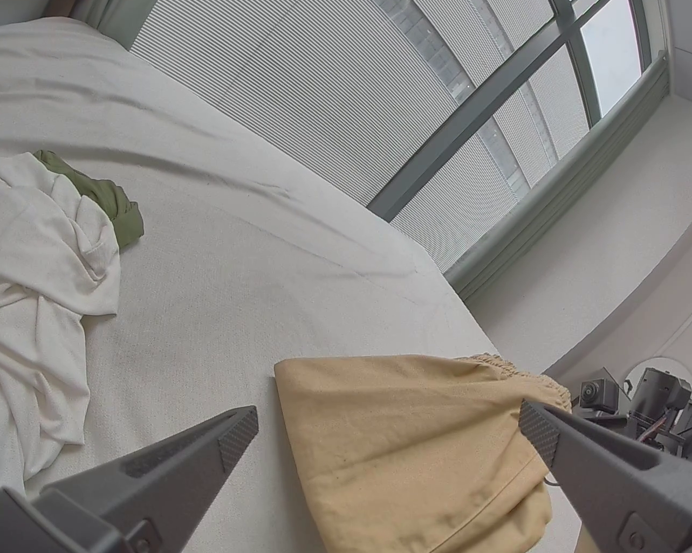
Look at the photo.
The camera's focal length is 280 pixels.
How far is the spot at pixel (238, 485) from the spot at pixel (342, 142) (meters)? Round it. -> around 1.29 m
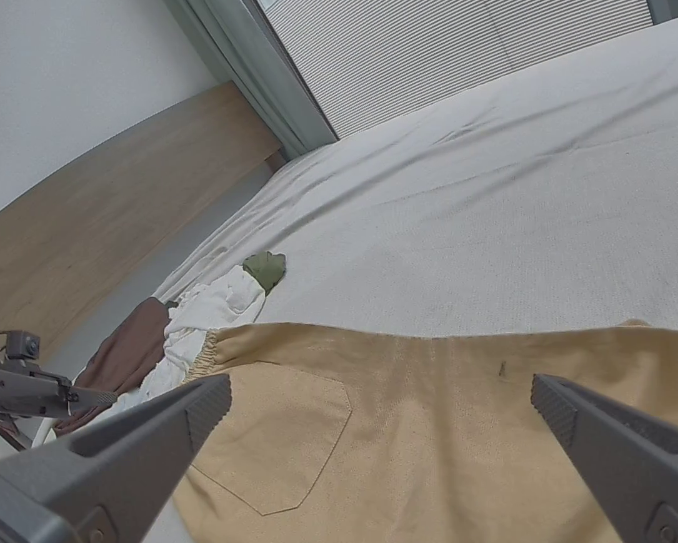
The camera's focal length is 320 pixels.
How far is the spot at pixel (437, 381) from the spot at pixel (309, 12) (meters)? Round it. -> around 1.37 m
